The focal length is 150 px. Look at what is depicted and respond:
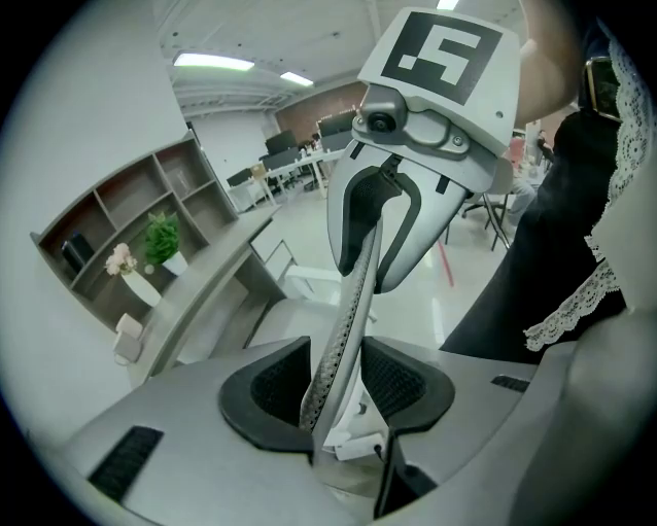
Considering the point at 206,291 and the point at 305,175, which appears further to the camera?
the point at 305,175

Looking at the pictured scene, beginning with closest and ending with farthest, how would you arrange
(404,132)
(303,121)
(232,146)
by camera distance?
1. (404,132)
2. (232,146)
3. (303,121)

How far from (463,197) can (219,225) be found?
113.9 cm

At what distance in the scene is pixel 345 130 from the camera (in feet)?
6.213

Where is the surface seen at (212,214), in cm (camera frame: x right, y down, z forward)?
(-72.9, -30.4, 82.8)

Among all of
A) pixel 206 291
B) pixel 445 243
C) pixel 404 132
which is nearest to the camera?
pixel 404 132

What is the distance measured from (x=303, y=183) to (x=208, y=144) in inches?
102.12

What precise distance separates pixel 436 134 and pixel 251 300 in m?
1.093

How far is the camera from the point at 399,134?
7.7 centimetres

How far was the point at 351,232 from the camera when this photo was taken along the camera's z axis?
0.130 metres

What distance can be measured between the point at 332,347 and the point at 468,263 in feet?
4.529

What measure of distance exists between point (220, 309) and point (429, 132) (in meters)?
1.102

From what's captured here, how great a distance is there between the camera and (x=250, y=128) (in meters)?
3.489

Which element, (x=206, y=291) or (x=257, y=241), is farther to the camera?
(x=257, y=241)

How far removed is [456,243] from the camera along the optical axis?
112.7cm

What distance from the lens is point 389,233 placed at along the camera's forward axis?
150.7 cm

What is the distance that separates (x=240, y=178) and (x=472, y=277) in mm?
4135

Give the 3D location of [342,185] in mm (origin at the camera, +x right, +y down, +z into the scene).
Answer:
(11, -65, 122)

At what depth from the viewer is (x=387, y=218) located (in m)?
1.714

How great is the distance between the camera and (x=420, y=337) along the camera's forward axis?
29.58 inches

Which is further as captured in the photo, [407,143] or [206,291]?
[206,291]

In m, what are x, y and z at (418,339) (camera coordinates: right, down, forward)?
(0.504, 0.431, 0.749)

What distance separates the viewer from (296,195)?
11.467ft
